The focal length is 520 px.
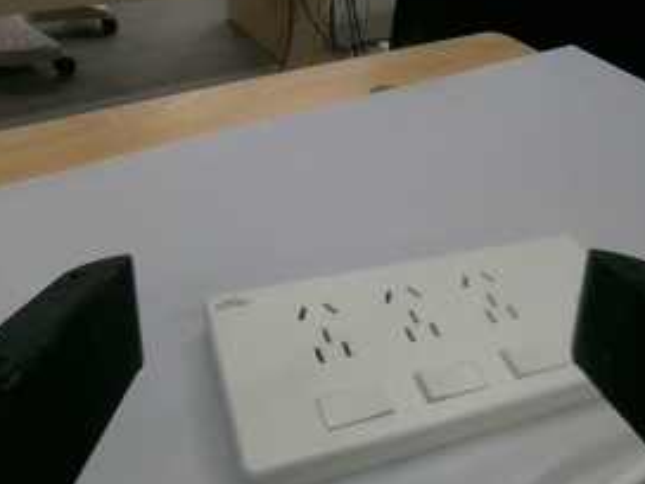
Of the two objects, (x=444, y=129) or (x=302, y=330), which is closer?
(x=302, y=330)

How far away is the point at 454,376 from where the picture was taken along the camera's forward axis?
220mm

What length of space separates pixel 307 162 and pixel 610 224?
0.697 ft

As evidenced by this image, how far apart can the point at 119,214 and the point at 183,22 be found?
205.4 centimetres

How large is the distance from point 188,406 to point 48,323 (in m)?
0.163

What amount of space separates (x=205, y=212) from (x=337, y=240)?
0.083 m

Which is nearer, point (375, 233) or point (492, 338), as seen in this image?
point (492, 338)

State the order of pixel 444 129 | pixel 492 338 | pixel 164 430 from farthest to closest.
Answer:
pixel 444 129
pixel 492 338
pixel 164 430

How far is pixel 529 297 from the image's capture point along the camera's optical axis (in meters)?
0.262

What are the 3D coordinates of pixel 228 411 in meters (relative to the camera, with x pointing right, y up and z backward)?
(-0.037, -0.067, -0.199)

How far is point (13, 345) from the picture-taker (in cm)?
6.5

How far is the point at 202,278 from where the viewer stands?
27.5 centimetres

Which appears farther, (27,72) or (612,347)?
(27,72)

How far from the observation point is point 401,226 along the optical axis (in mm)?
328

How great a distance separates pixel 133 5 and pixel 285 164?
2.204 metres

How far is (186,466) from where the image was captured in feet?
0.664

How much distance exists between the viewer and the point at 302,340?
225 millimetres

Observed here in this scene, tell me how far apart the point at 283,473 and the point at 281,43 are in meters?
1.874

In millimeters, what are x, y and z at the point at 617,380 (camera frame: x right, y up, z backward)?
(50, -24, -89)

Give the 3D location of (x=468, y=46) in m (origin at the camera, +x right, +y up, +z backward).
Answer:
(0.170, 0.229, -0.609)

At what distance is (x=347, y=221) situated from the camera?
32.5 centimetres

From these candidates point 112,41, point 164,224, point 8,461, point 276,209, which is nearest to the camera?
point 8,461

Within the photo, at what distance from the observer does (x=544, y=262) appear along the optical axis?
283 millimetres
